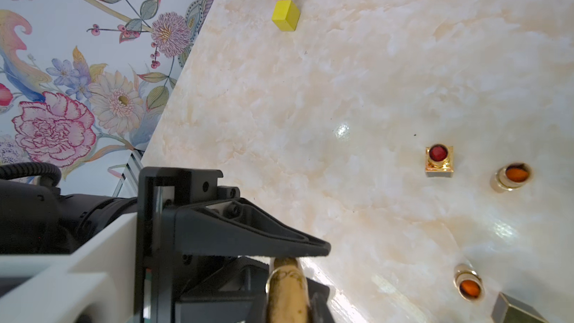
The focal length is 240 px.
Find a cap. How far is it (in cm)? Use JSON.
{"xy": [287, 322], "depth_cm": 7.7}
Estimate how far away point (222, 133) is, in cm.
44.6
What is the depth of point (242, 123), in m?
0.42
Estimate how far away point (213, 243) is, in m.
0.11
